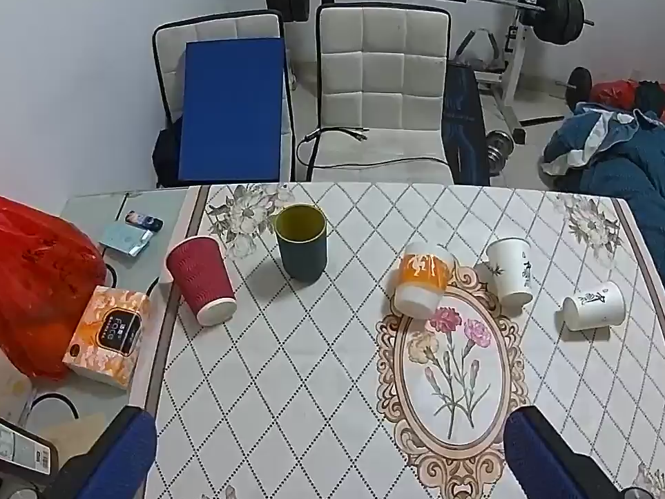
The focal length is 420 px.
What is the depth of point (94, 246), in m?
0.639
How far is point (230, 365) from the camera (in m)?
0.558
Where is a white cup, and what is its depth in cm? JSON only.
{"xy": [592, 309], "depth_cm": 52.8}
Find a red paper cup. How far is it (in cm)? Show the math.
Pixel: (196, 265)
Edge pixels: (185, 239), (225, 320)
Apparent size = √((225 - 185)² + (320 - 239)²) = 90 px
Physical size ≈ 12.8 cm
Distance from the camera = focal length · physical size / apparent size = 420 · 12.8 / 90 = 59.7 cm
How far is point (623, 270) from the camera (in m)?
0.626
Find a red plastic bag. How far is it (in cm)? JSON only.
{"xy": [23, 268], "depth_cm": 47.9}
